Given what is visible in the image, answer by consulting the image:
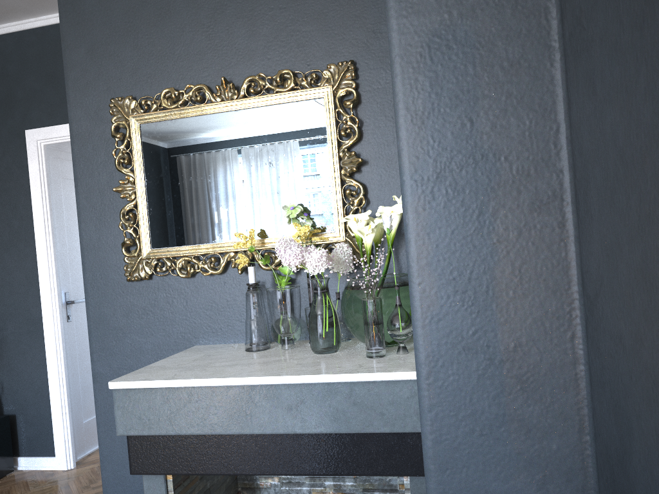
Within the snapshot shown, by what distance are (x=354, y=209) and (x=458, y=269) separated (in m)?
1.14

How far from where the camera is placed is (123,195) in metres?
2.36

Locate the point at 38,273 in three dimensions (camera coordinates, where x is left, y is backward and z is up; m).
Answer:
(1.93, -3.80, -0.12)

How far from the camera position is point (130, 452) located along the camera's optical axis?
5.86 ft

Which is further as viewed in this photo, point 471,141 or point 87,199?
point 87,199

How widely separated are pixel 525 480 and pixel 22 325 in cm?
375

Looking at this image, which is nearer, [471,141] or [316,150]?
[471,141]

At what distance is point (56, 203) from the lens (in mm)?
3991

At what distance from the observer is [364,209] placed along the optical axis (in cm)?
219

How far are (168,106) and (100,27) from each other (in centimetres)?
49

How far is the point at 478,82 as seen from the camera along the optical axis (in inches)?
40.4

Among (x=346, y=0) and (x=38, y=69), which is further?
(x=38, y=69)

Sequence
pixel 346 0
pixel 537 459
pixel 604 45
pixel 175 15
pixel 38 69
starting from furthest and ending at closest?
pixel 38 69 → pixel 175 15 → pixel 346 0 → pixel 537 459 → pixel 604 45

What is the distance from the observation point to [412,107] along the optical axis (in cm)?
106

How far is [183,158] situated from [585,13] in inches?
70.6

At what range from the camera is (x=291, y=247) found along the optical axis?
1.84m

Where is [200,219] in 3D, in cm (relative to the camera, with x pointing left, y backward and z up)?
(52, -232, 15)

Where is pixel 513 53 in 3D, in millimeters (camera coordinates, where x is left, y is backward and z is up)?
(-326, -1013, 359)

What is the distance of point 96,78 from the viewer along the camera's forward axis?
2425mm

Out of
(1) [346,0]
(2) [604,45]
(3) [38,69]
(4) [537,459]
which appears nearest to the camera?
(2) [604,45]

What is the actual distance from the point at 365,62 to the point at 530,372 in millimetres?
1504

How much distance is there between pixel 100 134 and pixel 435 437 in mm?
1994

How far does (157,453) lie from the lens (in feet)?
5.80
